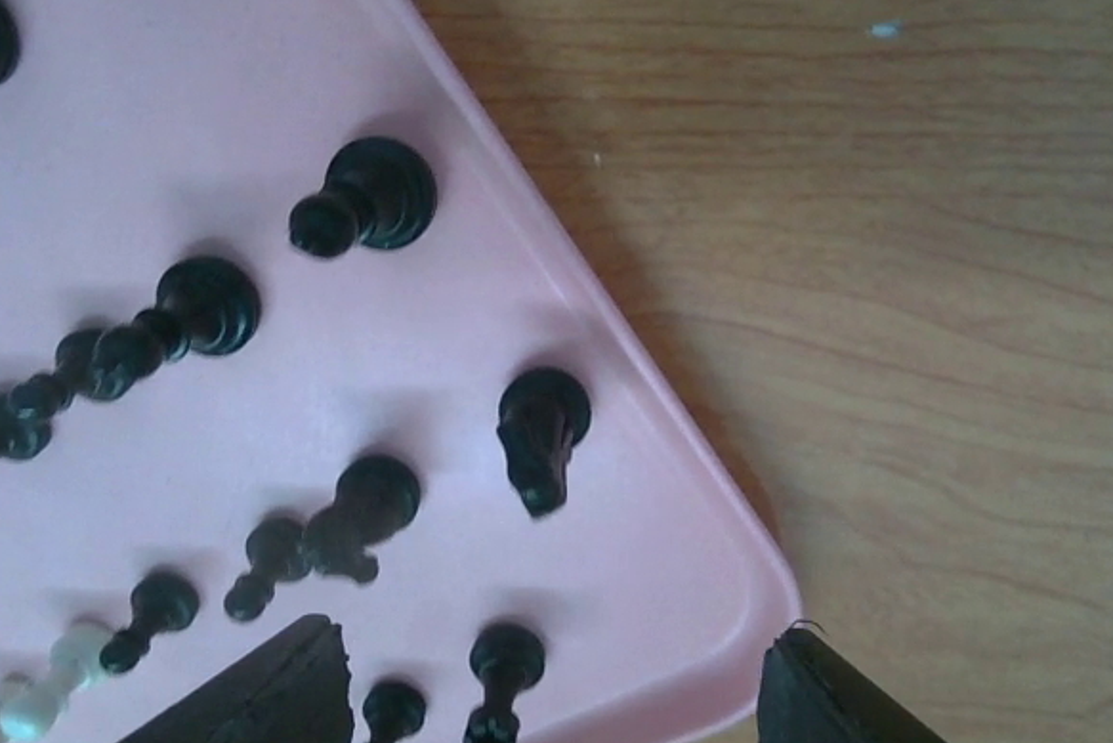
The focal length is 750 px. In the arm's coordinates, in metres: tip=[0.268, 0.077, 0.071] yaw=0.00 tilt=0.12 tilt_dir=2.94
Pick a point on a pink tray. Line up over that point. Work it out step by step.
Pink tray: at (193, 81)
Going straight down, the gripper lands at: (598, 444)
Offset right in the picture ≈ -0.073 m
Offset up in the picture ≈ 0.068 m
Picture right, in the arm's axes = (cos(yaw), sin(yaw)) = (cos(0.00), sin(0.00)) = (1.000, 0.000)
Picture up, in the arm's axes = (-sin(yaw), cos(yaw)) = (0.000, 1.000)
Move = offset right × picture right + offset up × picture up = -0.073 × (1.000, 0.000) + 0.068 × (0.000, 1.000) = (-0.073, 0.068) m
Goal = tip + move = (0.268, 0.077) + (-0.073, 0.068) = (0.195, 0.145) m
Distance to move = √((-0.073)² + 0.068²) = 0.100 m
Already lined up (within 0.02 m)? 0.100 ≥ 0.02, so no
